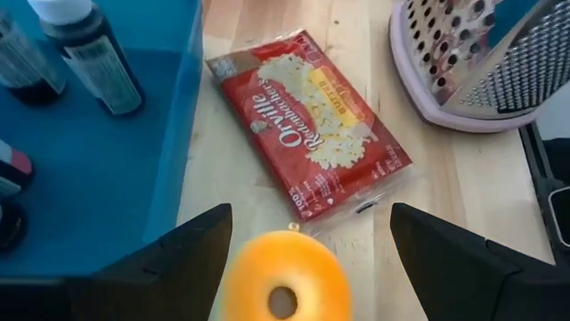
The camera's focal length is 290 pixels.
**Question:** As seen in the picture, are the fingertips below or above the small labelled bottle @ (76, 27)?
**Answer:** Below

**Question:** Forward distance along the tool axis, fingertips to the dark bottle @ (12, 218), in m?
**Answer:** About 0.058 meters

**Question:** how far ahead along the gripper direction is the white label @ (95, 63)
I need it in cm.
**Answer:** About 8.9 centimeters

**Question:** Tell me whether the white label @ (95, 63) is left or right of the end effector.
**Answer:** Left

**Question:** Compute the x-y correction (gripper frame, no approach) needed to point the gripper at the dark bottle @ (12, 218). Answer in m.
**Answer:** 0.180 meters to the left, then 0.038 meters down

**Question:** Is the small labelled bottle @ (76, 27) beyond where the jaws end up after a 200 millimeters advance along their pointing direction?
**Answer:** No

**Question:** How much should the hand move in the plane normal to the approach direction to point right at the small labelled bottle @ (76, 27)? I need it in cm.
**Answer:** 12.6 centimeters to the left, then 7.2 centimeters up

